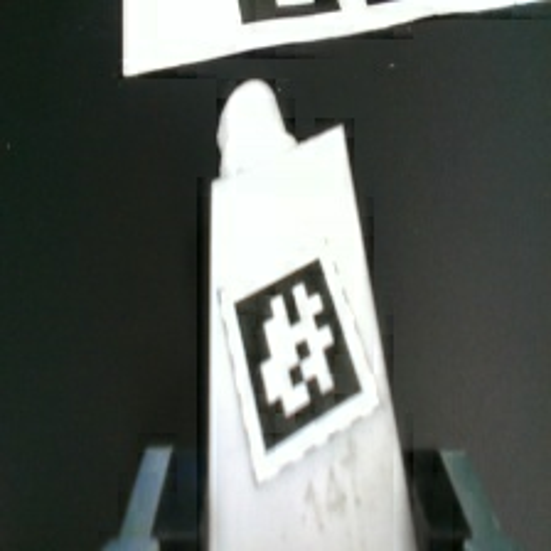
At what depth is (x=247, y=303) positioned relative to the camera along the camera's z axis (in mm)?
82

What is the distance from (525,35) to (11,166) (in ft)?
0.736

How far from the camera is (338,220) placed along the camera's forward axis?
0.293ft

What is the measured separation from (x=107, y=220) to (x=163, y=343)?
1.44 inches

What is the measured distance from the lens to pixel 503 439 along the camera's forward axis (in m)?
0.112

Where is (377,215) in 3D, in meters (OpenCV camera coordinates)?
(0.035, -0.011, 0.140)

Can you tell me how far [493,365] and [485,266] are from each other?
0.075 ft

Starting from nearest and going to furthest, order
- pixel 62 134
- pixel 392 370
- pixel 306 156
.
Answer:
pixel 306 156 < pixel 392 370 < pixel 62 134

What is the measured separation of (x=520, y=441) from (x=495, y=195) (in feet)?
0.188

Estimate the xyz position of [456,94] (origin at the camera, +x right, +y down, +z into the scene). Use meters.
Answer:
(0.076, -0.043, 0.168)

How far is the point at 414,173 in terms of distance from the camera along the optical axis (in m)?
0.149

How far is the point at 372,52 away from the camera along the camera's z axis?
17.6cm

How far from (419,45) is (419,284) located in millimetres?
80

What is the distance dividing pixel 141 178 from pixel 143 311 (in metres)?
0.034

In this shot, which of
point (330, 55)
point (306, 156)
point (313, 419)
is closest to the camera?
point (313, 419)

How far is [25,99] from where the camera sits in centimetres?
15.5

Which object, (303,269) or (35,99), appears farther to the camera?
(35,99)

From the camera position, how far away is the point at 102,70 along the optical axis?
0.163 metres

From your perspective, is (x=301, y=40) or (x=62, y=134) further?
(x=301, y=40)

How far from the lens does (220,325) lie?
0.081 meters

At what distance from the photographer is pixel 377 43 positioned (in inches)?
7.02

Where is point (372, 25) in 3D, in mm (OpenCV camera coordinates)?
(44, -65, 183)

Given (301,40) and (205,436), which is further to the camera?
(301,40)
